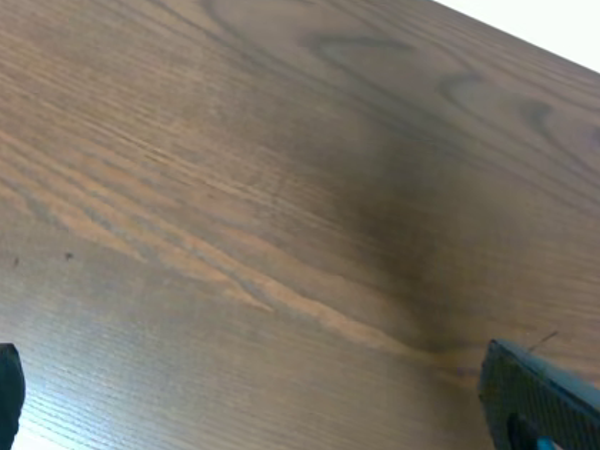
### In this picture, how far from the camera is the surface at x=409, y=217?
41.6 centimetres.

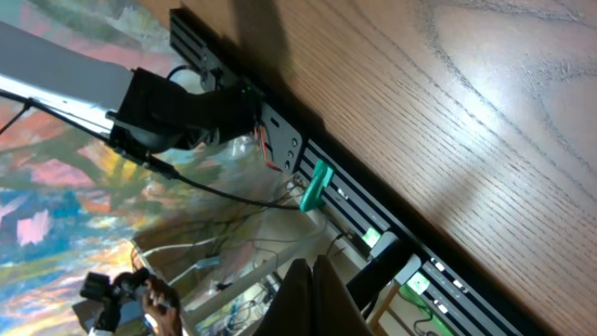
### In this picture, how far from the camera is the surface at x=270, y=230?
194.7 centimetres.

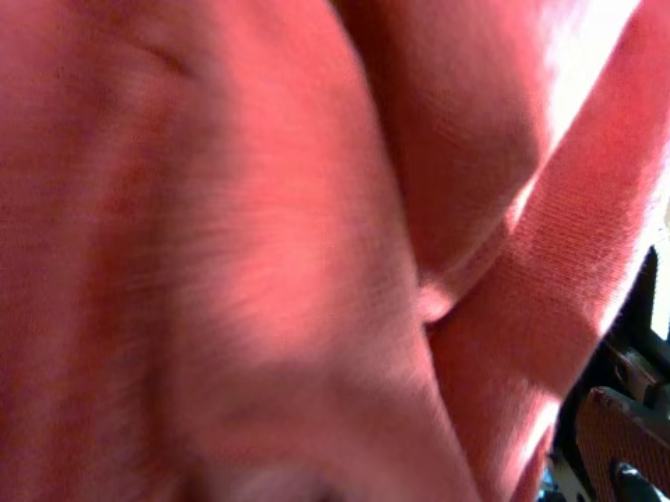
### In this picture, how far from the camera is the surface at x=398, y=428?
9.2 centimetres.

